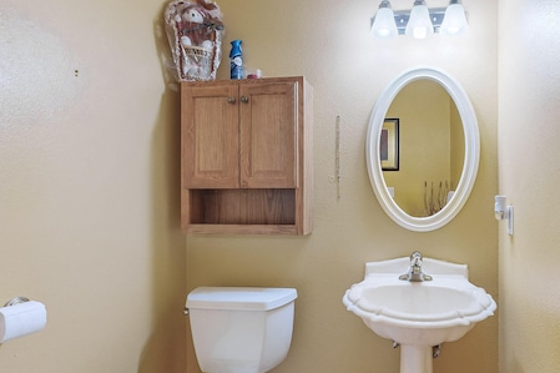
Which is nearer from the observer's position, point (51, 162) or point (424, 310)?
point (51, 162)

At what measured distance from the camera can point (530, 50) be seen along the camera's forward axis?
48.6 inches

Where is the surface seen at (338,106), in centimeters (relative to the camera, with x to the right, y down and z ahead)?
(29, -38, 190)

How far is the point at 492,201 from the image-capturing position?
175cm

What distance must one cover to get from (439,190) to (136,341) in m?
1.49

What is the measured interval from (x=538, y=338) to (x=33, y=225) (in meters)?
1.59

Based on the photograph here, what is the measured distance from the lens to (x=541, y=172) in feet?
3.70

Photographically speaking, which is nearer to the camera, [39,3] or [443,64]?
[39,3]

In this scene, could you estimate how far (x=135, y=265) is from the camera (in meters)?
1.72

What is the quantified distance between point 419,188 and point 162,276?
1270 mm

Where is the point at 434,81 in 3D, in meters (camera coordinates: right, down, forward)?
(0.72, -0.49, 1.80)

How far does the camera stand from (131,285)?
1.69 metres

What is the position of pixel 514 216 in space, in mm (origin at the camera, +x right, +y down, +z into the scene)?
(899, 115, 1439)

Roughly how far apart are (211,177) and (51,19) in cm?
82

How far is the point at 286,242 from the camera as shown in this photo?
196cm

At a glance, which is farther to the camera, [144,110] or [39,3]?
[144,110]

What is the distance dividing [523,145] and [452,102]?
510 millimetres

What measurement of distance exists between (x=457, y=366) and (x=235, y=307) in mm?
1065

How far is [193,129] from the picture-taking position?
6.14 feet

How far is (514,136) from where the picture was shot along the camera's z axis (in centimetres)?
145

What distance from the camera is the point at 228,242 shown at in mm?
2029
